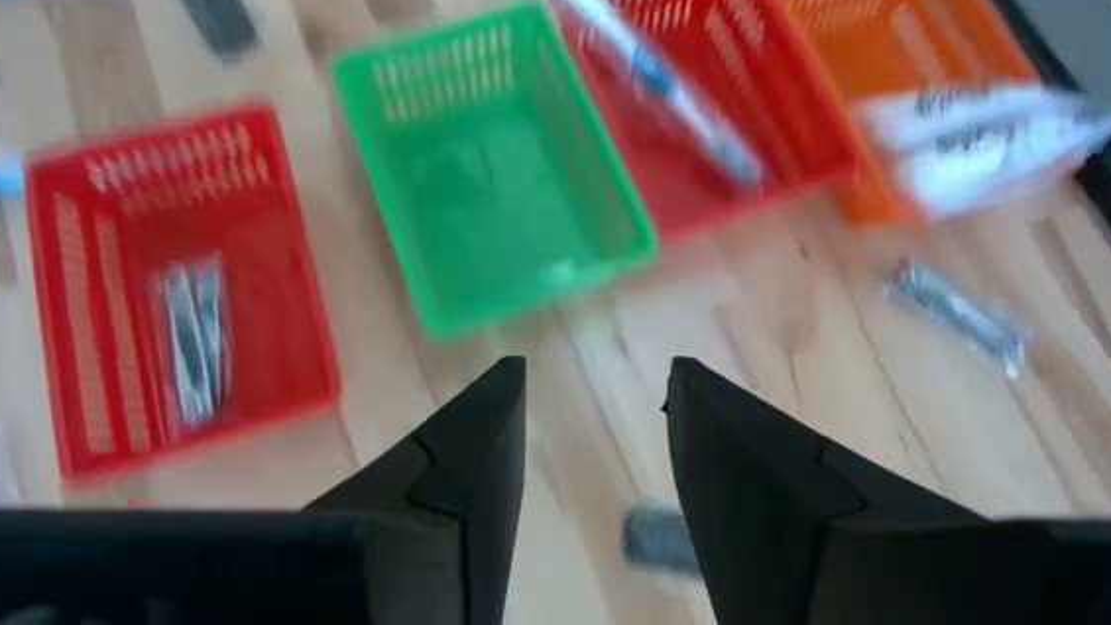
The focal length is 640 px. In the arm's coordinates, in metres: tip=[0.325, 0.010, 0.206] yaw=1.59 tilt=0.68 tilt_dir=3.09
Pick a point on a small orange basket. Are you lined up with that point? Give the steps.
Small orange basket: at (893, 6)
Spot straight below the gripper: (531, 449)
Gap right in the image: about 0.221 m
Gap up in the image: about 0.262 m
Image right, in the arm's axes = (cos(yaw), sin(yaw)) = (cos(1.59), sin(1.59)) = (-0.019, 1.000)
Image up, in the arm's axes = (-sin(yaw), cos(yaw)) = (-1.000, -0.019)
Move = gap right * image right + gap up * image up = 0.221 * (-0.019, 1.000) + 0.262 * (-1.000, -0.019) = (-0.266, 0.216) m
New position = tip + move = (0.325, 0.010) + (-0.266, 0.216) = (0.059, 0.226) m
Distance to move = sqrt((-0.266)^2 + 0.216^2) = 0.343 m
Lined up (within 0.02 m)? 0.343 >= 0.02, so no
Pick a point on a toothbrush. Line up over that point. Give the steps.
Toothbrush: at (726, 150)
Spot straight below the gripper: (531, 449)
Gap right in the image: about 0.104 m
Gap up in the image: about 0.156 m
Image right, in the arm's axes = (cos(yaw), sin(yaw)) = (cos(1.59), sin(1.59)) = (-0.019, 1.000)
Image up, in the arm's axes = (-sin(yaw), cos(yaw)) = (-1.000, -0.019)
Move = gap right * image right + gap up * image up = 0.104 * (-0.019, 1.000) + 0.156 * (-1.000, -0.019) = (-0.158, 0.101) m
New position = tip + move = (0.325, 0.010) + (-0.158, 0.101) = (0.167, 0.111) m
Distance to move = sqrt((-0.158)^2 + 0.101^2) = 0.188 m
Lined up before moving (within 0.02 m)? 0.188 >= 0.02, so no
